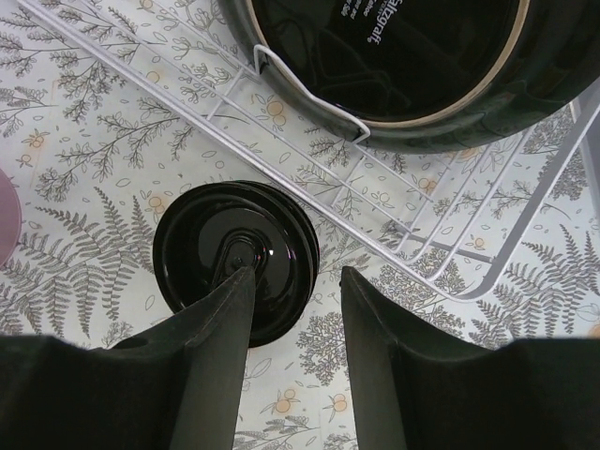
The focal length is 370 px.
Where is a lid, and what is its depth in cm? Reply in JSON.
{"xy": [223, 227], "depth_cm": 20.9}
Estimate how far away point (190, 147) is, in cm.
28.0
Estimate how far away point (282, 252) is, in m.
0.201
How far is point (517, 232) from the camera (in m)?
0.199
